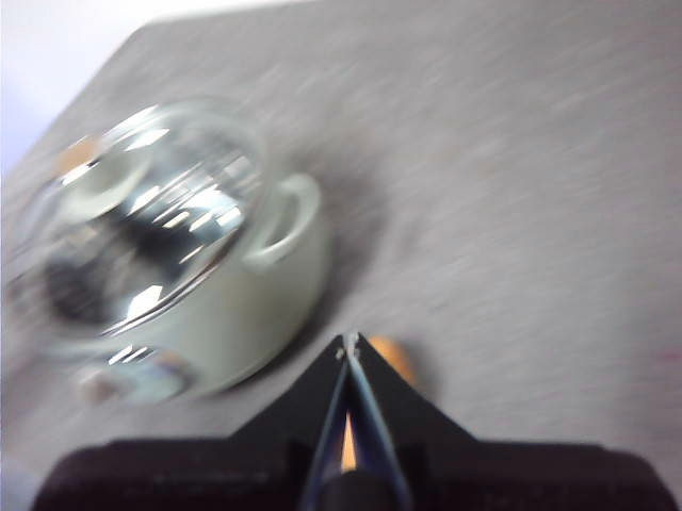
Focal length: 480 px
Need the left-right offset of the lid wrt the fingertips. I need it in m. Looks like 0.187 metres left.
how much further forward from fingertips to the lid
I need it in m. 0.321 metres ahead.
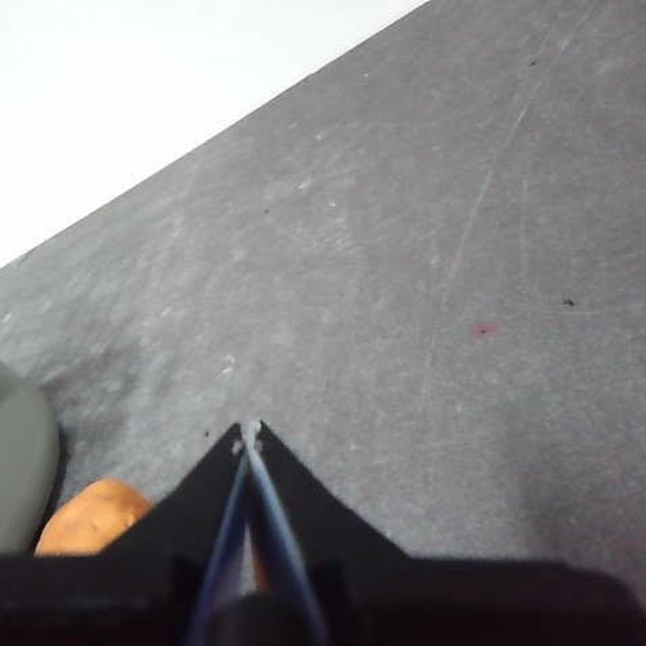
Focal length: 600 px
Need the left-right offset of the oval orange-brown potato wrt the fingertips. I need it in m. Looks like 0.064 metres left.
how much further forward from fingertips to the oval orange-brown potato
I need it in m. 0.096 metres ahead.
